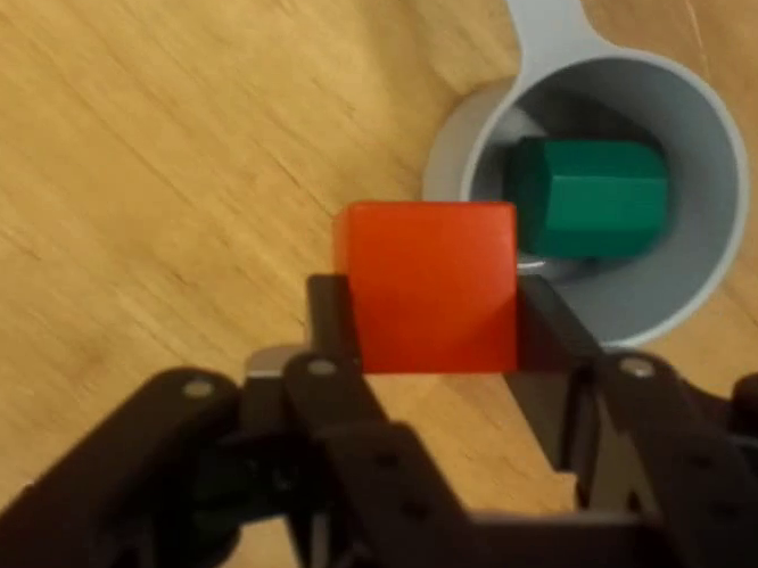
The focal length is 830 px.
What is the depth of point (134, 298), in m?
0.281
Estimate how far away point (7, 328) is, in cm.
27.7
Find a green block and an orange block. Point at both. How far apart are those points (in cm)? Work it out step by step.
Green block: at (586, 187), depth: about 24.7 cm
Orange block: at (425, 253), depth: about 15.9 cm
Difference across the image: about 6.6 cm
Depth difference = 24.7 - 15.9 = 8.8 cm
Distance = sqrt(difference across the image^2 + depth difference^2) = sqrt(6.6^2 + 8.8^2) = 11.0 cm
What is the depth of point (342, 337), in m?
0.139
